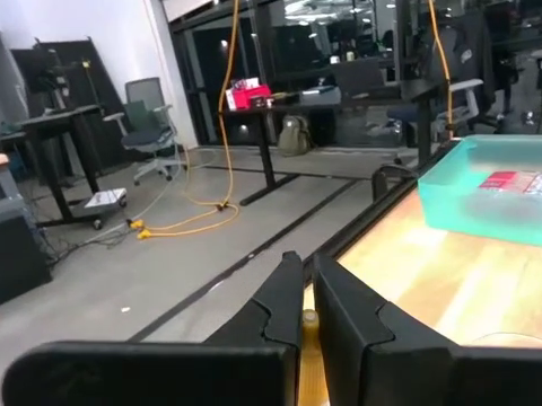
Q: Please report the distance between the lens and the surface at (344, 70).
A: roughly 229 cm
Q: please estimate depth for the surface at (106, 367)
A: roughly 4 cm
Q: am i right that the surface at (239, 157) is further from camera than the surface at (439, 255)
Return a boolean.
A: true
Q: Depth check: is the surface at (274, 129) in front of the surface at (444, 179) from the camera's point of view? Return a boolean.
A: false
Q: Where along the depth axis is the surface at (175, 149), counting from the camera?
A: roughly 441 cm
